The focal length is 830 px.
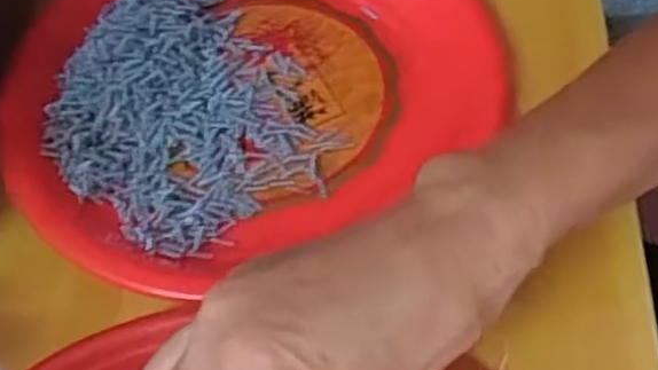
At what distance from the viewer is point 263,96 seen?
402 mm

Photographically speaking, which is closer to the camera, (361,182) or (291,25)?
(361,182)

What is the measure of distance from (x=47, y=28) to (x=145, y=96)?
0.068m

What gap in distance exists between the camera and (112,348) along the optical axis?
31.5cm

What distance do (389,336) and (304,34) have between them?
0.222 meters

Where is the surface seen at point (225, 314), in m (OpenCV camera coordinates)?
(-0.031, 0.039, 0.249)

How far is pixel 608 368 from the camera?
12.66 inches

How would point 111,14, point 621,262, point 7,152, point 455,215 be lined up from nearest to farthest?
point 455,215 → point 621,262 → point 7,152 → point 111,14

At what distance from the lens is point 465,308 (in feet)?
0.832

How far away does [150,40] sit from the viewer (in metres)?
0.410

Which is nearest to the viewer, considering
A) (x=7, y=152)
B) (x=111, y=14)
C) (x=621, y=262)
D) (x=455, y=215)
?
(x=455, y=215)

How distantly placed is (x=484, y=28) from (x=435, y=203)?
16.2 centimetres

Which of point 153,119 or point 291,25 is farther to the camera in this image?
point 291,25

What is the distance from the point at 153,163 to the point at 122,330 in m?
0.092

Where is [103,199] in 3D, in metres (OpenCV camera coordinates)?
(-0.102, 0.007, 0.375)

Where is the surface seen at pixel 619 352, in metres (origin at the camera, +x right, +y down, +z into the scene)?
(0.111, 0.064, 0.322)

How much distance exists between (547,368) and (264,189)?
14.2 centimetres

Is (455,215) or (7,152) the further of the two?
(7,152)

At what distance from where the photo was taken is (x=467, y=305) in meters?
0.254

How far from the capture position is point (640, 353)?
12.59 inches

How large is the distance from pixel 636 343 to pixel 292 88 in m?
0.192

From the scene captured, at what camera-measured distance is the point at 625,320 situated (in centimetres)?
32.3

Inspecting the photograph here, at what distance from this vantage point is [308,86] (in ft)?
1.337
